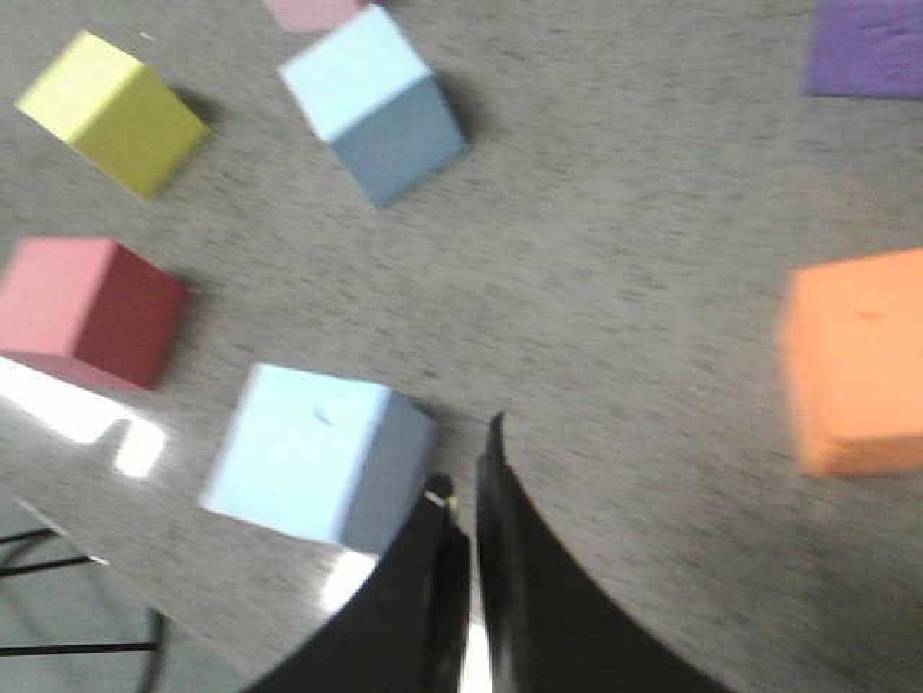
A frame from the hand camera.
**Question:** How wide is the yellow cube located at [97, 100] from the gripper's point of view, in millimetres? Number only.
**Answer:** 61

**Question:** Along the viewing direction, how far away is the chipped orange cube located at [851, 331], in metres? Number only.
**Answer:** 0.225

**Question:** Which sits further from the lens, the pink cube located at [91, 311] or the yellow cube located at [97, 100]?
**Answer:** yellow cube

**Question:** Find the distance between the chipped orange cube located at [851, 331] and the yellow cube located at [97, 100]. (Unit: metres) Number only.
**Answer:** 0.383

